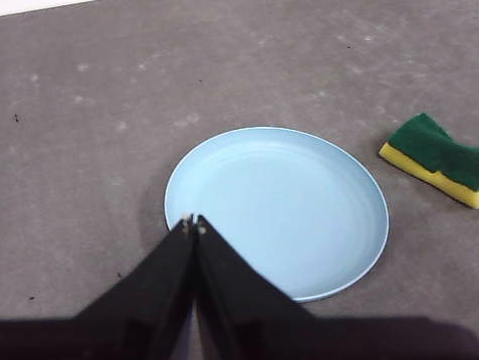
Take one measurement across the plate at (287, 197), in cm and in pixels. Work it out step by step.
Actual size: about 19.7 cm
Edges: (190, 151), (377, 258)
Size in the image = sqrt((377 - 190)^2 + (258 - 151)^2) = 215 px
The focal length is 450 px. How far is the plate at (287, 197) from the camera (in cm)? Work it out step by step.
Depth = focal length * actual size / size in the image = 450 * 19.7 / 215 = 41.2 cm
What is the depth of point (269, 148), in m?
0.49
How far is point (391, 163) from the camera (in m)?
0.48
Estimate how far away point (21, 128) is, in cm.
54.1
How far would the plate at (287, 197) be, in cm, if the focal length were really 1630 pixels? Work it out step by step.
Depth = focal length * actual size / size in the image = 1630 * 19.7 / 215 = 149.4 cm
